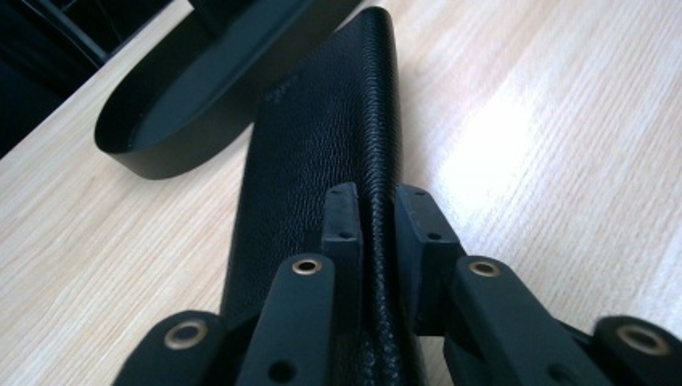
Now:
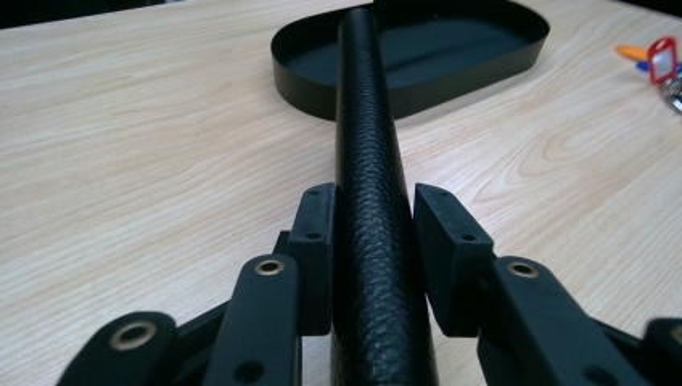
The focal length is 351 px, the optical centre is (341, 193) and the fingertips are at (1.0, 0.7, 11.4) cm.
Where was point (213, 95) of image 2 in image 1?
[78, 202]
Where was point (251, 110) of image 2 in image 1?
[107, 203]
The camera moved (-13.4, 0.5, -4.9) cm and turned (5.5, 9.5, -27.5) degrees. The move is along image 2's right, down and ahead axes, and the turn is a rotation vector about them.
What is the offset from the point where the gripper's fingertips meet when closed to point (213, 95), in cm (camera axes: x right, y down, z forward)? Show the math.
Same point in image 1: (78, 202)
Lens distortion: small
With the camera's turn undone = (78, 202) rotated by (-5.5, -9.5, 27.5) degrees = (2, 83)
Shift in x = 2 - 213 = -211 px
Pixels from centre = 2 - 341 = -339 px
Depth = (focal length * move right - pixels from centre * move ahead) / shift = (351 * (-13.4) - (-339) * (-4.9)) / (-211) = (-4703.4 - 1661.1) / (-211) = -6364.5 / (-211) = 30.2 cm
Right of the camera = (x - centre x) * depth / focal length = (213 - 341) * 30.2 / 351 = -11.0 cm
Down from the camera = (y - centre y) * depth / focal length = (95 - 193) * 30.2 / 351 = -8.4 cm
Offset = (right, down, depth) - fingertips = (-11.0, -8.4, 30.2) - (1.0, 0.7, 11.4) = (-12.0, -9.1, 18.8) cm
Between the fingers? no
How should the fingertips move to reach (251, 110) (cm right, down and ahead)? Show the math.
Same point in image 1: (107, 203)
Lens distortion: small
With the camera's turn undone = (107, 203) rotated by (-5.5, -9.5, 27.5) degrees = (34, 101)
Shift in x = 34 - 251 = -217 px
Pixels from centre = 34 - 341 = -307 px
Depth = (focal length * move right - pixels from centre * move ahead) / shift = (351 * (-13.4) - (-307) * (-4.9)) / (-217) = (-4703.4 - 1504.3) / (-217) = -6207.7 / (-217) = 28.6 cm
Right of the camera = (x - centre x) * depth / focal length = (251 - 341) * 28.6 / 351 = -7.3 cm
Down from the camera = (y - centre y) * depth / focal length = (110 - 193) * 28.6 / 351 = -6.8 cm
Offset = (right, down, depth) - fingertips = (-7.3, -6.8, 28.6) - (1.0, 0.7, 11.4) = (-8.3, -7.5, 17.2) cm
Between the fingers? no
